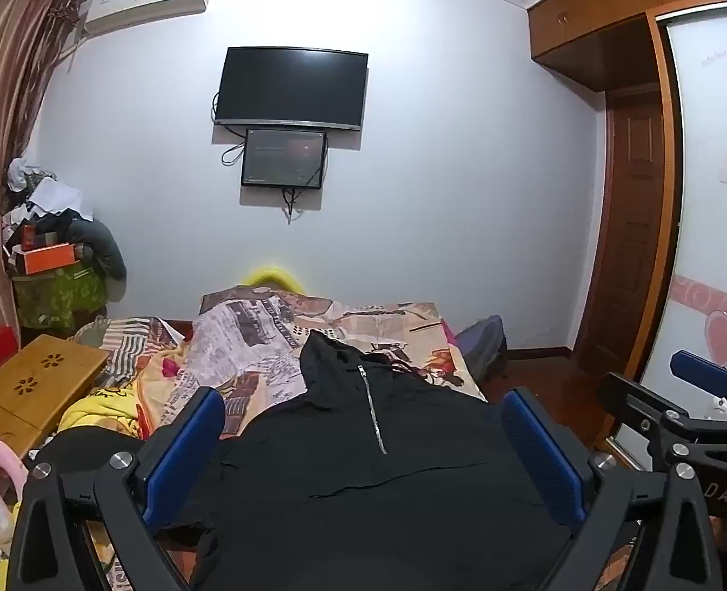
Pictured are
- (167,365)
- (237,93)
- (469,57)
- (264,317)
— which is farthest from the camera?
(469,57)

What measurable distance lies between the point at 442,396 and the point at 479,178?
1.511 metres

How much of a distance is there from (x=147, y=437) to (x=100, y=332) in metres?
0.731

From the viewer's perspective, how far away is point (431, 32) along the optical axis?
141.1cm

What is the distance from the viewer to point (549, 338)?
2.161 meters

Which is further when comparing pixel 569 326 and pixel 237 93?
pixel 569 326

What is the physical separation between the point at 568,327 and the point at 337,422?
230.5 centimetres

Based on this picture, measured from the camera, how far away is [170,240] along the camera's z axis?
4.970 feet

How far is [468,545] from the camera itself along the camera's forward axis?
0.860ft

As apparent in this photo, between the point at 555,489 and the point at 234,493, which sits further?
the point at 234,493

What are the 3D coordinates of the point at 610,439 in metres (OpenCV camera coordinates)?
(1.093, 0.635, 1.064)

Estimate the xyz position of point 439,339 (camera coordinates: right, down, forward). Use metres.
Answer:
(0.238, 0.138, 1.014)

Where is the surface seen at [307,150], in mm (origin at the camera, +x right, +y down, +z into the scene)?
(-265, -693, 1463)

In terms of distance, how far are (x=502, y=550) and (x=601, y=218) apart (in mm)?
2356

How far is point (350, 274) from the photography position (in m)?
1.756

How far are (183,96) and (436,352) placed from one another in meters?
1.693

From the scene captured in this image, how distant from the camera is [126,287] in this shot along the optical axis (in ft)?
5.005

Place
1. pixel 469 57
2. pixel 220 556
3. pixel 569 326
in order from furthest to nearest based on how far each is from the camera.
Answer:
pixel 569 326 → pixel 469 57 → pixel 220 556

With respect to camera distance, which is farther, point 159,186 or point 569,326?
point 569,326

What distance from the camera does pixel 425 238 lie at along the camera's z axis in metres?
1.770

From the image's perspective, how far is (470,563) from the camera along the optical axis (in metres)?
0.238

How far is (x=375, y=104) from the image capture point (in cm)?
150.7

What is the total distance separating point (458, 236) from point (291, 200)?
0.932 meters
